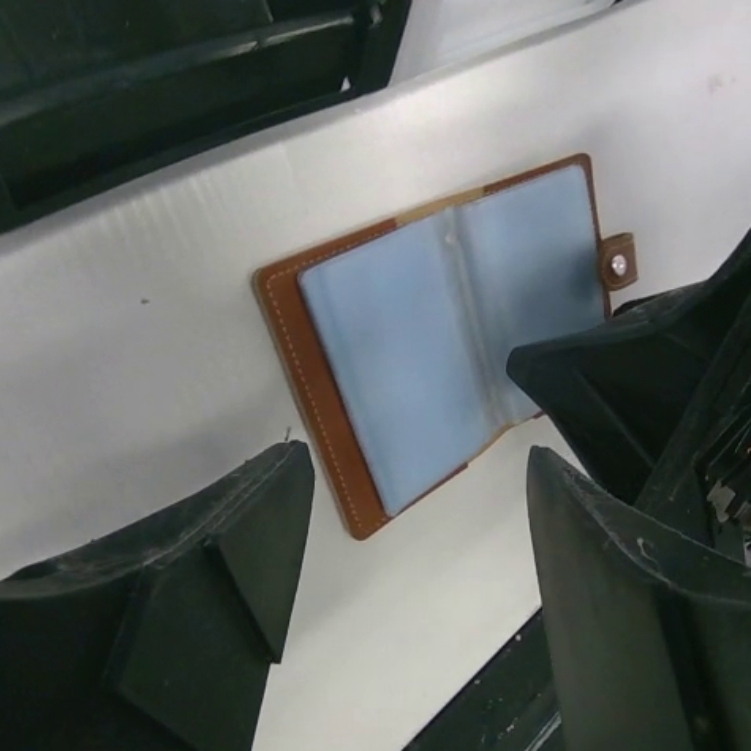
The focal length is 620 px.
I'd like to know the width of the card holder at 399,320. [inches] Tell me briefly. roughly 3.9in
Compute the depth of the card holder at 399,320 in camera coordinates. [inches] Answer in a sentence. It's 8.8in away.
